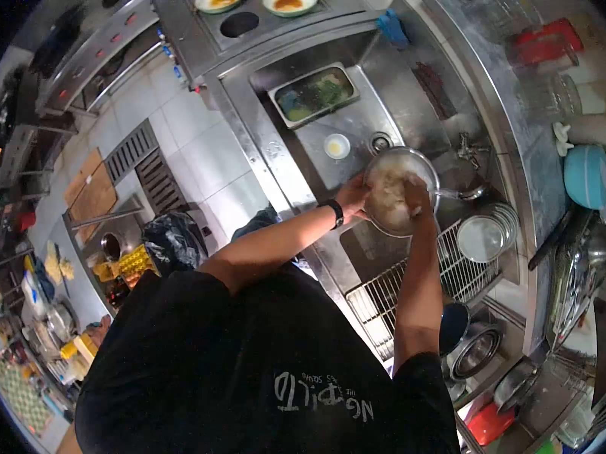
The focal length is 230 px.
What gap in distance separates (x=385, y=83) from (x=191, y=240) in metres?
1.09

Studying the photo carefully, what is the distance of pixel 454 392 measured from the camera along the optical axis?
853 mm

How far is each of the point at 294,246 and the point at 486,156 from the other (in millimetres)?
633

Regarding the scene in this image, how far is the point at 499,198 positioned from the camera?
2.130 ft

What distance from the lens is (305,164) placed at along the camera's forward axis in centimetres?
88.1

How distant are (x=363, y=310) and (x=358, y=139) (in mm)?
654

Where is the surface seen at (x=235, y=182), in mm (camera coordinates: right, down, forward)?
(-389, -256, 1286)

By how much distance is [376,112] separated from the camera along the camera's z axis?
86.8cm

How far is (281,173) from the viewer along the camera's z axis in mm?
603

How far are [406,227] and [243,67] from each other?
2.087 feet

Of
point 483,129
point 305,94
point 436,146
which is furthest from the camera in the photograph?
point 305,94

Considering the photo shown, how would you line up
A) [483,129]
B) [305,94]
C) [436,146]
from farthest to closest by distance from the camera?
[305,94] → [436,146] → [483,129]

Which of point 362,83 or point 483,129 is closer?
point 483,129

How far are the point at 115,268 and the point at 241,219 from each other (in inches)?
36.84

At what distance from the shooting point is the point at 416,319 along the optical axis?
36.0 centimetres

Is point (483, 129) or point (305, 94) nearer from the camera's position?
point (483, 129)

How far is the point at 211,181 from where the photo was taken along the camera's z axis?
1.31m

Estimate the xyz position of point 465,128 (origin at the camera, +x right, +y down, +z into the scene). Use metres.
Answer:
(0.499, -0.311, 0.543)

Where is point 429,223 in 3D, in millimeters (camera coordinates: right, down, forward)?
(274, -9, 453)

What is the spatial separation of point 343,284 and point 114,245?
53.64 inches

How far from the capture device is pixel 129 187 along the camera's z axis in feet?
5.45

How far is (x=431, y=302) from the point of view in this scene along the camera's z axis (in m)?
0.37
